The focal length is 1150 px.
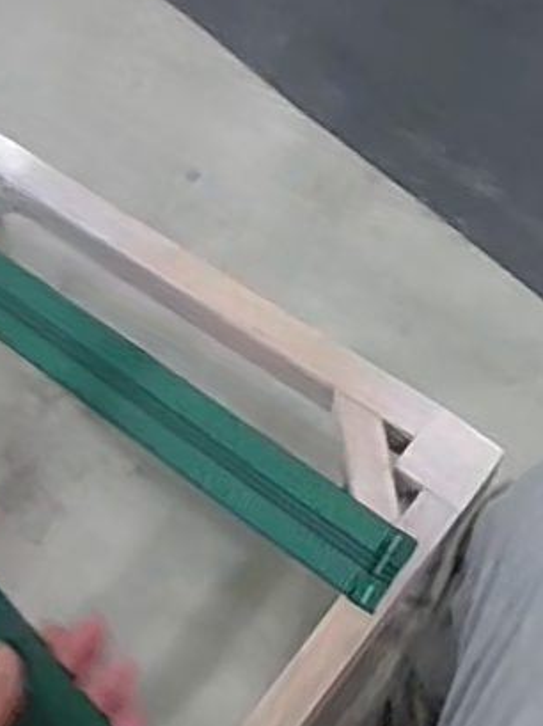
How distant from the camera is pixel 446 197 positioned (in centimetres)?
121.9

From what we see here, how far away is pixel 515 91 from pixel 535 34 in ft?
0.251

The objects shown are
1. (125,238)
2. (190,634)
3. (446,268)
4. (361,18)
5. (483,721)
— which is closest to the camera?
(483,721)

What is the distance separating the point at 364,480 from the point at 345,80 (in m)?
0.747

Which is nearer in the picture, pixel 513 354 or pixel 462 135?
pixel 513 354

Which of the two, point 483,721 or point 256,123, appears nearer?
point 483,721

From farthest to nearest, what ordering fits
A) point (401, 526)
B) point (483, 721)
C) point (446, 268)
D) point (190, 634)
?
point (446, 268) → point (190, 634) → point (401, 526) → point (483, 721)

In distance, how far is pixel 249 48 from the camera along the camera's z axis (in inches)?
52.59

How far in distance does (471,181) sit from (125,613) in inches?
22.55

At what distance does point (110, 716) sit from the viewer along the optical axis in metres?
0.549

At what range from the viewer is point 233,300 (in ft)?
2.356

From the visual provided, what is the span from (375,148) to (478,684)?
0.805 m

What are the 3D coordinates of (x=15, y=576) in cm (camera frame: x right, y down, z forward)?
(-23.5, 19.4, 107.8)

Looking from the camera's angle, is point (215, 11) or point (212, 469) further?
point (215, 11)

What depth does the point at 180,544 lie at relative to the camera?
1070 millimetres

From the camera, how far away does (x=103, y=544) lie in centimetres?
107.7

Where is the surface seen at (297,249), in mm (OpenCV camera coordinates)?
(27, -119, 1192)

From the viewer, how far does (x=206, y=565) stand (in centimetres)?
106.4

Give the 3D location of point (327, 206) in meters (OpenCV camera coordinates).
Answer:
(0.060, -0.167, 1.216)

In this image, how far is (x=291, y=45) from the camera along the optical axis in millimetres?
1321

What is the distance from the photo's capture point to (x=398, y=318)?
45.36 inches

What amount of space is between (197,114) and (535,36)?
40.0 centimetres

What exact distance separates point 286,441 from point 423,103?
41.4 cm
